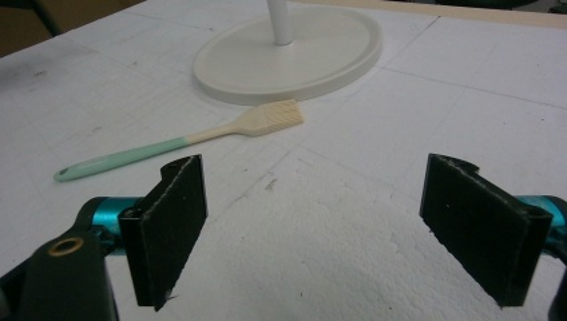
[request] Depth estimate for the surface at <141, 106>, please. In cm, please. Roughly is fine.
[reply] 30 centimetres.
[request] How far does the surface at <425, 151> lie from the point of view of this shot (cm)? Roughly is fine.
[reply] 19 centimetres.
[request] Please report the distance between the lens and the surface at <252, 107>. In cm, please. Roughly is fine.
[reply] 26 centimetres.
